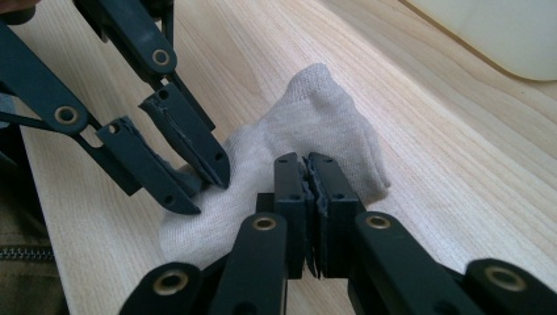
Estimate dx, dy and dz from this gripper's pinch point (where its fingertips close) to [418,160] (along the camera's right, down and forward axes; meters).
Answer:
(0.059, -0.005, 0.026)

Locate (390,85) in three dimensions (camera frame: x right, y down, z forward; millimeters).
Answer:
(63, -40, 160)

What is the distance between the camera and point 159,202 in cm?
9.3

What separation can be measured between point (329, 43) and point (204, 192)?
0.429ft

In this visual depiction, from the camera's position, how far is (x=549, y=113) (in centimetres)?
14.7

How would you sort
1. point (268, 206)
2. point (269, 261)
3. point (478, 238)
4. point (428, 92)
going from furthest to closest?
1. point (428, 92)
2. point (478, 238)
3. point (268, 206)
4. point (269, 261)

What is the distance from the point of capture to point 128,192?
0.09 metres

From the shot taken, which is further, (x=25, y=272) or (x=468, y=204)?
(x=25, y=272)

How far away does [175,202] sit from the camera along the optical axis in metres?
0.08

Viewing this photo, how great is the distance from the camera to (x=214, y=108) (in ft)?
0.52

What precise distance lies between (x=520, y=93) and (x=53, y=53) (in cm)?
28.4

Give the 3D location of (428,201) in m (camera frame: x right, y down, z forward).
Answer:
(0.068, 0.020, 0.128)

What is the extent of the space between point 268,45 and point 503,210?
0.497 feet

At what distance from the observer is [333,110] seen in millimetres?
87

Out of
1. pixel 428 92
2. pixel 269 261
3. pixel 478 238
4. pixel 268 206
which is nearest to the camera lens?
pixel 269 261

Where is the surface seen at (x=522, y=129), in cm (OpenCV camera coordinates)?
(12.4, -1.4, 14.3)

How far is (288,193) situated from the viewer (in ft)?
0.23

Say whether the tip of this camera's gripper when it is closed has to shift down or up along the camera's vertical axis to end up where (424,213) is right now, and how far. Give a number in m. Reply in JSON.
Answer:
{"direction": "down", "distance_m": 0.018}

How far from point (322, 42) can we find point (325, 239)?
0.469 feet

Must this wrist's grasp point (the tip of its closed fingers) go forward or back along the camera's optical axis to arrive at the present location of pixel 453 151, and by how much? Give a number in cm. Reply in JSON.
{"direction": "forward", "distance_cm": 2.7}

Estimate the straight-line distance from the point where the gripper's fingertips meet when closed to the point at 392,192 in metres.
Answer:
0.05

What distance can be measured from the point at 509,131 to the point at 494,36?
53 millimetres

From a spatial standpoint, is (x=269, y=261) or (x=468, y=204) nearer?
(x=269, y=261)

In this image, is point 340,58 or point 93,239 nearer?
point 93,239

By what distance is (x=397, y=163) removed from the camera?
138mm

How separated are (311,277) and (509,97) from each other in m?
0.14

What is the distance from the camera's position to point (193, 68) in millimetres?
173
